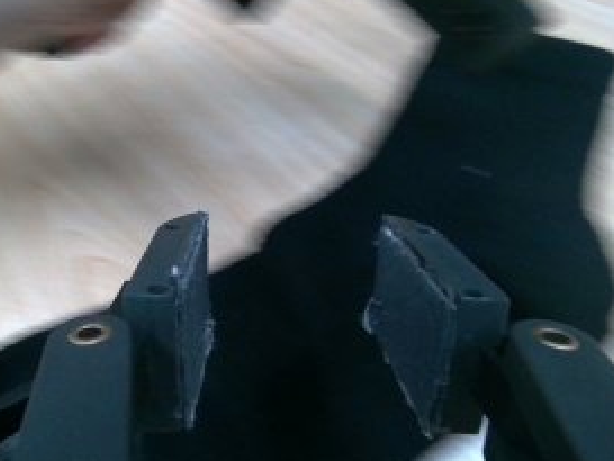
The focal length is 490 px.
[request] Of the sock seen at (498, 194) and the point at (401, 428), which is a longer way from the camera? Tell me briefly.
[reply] The sock seen at (498, 194), by depth.
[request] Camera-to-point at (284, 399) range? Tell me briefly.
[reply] Somewhere near 12.7cm.
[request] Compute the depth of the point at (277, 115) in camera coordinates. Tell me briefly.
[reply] 20.9cm from the camera.
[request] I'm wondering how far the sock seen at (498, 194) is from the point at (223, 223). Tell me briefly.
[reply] roughly 10.0cm
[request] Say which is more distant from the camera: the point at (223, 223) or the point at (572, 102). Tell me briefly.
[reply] The point at (572, 102) lies farther out.
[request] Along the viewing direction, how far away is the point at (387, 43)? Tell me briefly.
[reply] 24.2cm, roughly.
